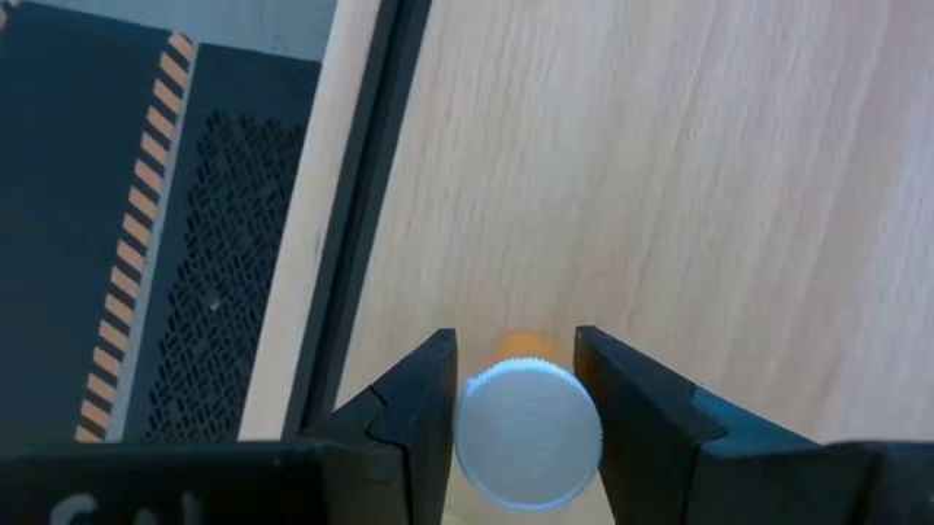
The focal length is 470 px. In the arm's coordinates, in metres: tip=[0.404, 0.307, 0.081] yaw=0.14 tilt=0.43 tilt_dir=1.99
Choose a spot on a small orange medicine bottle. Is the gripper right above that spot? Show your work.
Small orange medicine bottle: pixel (529, 432)
Spot straight below the gripper: (515, 349)
Offset right in the picture ≈ 0.004 m
Offset up in the picture ≈ -0.010 m
Picture right, in the arm's axes = (cos(yaw), sin(yaw)) = (cos(0.14), sin(0.14)) = (0.990, 0.140)
Picture up, in the arm's axes = (-sin(yaw), cos(yaw)) = (-0.140, 0.990)
Move = offset right * picture right + offset up * picture up = 0.004 * (0.990, 0.140) + (-0.010) * (-0.140, 0.990) = (0.005, -0.009) m
New position = tip + move = (0.404, 0.307) + (0.005, -0.009) = (0.409, 0.298) m
Length of the move = sqrt(0.005^2 + (-0.009)^2) = 0.010 m
Lined up (within 0.02 m)? 0.010 < 0.02, so yes
